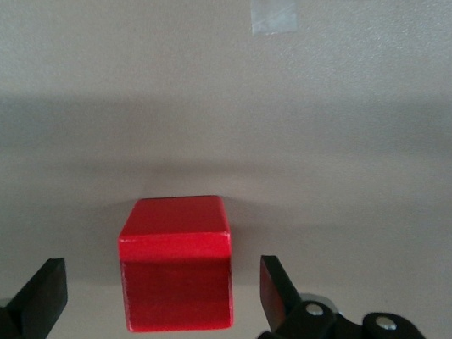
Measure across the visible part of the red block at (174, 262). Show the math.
Actual size ~ 4.7 cm
Endpoints: (120, 265), (229, 261)
Size in the image = sqrt((229 - 120)**2 + (265 - 261)**2) = 109 px
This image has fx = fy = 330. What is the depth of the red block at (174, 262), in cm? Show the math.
Depth = focal length * actual size / size in the image = 330 * 4.7 / 109 = 14.2 cm
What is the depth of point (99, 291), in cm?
19.7
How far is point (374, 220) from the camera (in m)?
0.189
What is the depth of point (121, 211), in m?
0.190
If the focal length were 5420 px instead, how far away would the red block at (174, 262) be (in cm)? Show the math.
Depth = focal length * actual size / size in the image = 5420 * 4.7 / 109 = 233.7 cm
